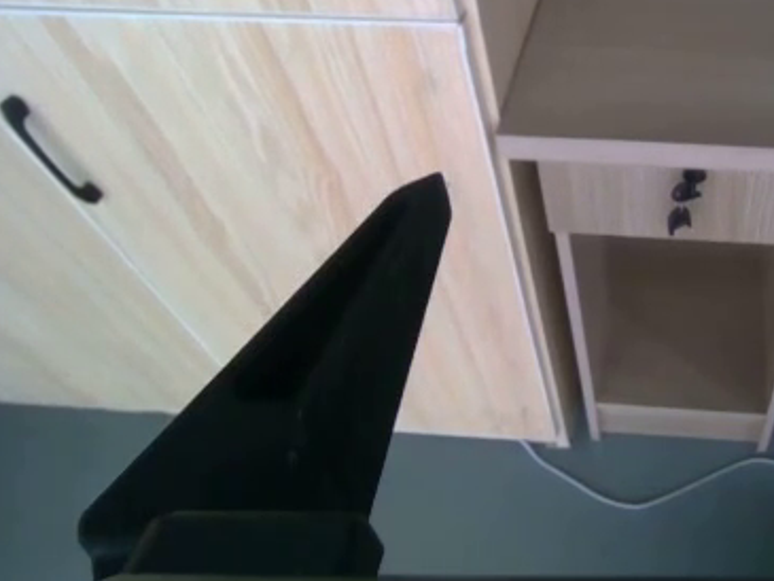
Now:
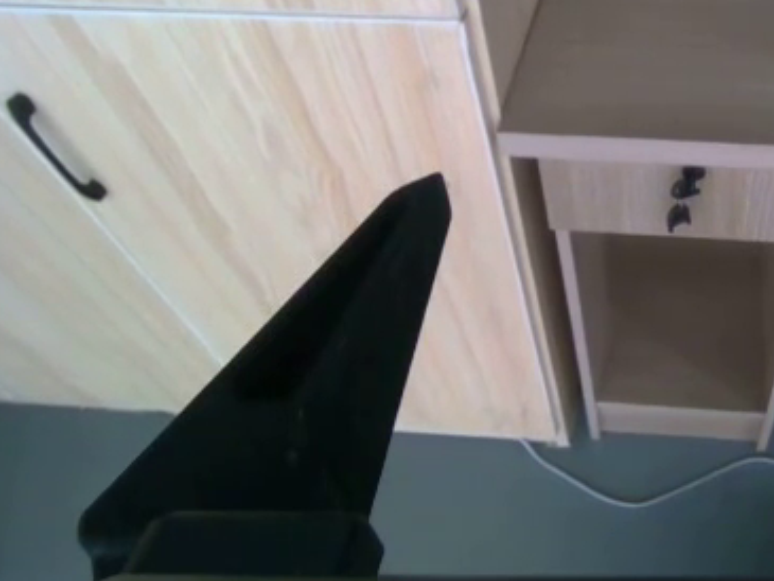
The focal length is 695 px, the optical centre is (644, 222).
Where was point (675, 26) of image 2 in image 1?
[675, 27]
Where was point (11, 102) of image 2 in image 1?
[5, 105]
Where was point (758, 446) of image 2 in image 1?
[758, 447]
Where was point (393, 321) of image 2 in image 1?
on the gripper
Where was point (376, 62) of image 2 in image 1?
[373, 65]
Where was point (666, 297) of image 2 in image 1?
[667, 298]
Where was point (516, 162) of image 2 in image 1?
[515, 165]
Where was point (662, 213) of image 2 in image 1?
[663, 215]
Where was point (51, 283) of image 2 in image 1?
[48, 285]
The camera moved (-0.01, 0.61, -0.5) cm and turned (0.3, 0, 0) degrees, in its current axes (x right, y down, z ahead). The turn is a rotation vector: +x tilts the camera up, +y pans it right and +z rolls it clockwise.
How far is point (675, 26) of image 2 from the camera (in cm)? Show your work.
Same point in image 1: (675, 27)
Lens distortion: small
Without the rotation = (675, 27) rotated by (-0.3, 0, 0) degrees = (675, 31)
Parallax in y = 31 − 26 = 5 px, too small to triangulate
Estimated depth ≈ 62.9 cm
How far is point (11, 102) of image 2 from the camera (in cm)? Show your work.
Same point in image 1: (5, 105)
Lens distortion: small
Without the rotation = (5, 105) rotated by (-0.3, 0, 0) degrees = (6, 109)
Parallax in y = 109 − 102 = 7 px, too small to triangulate
Estimated depth ≈ 52.3 cm
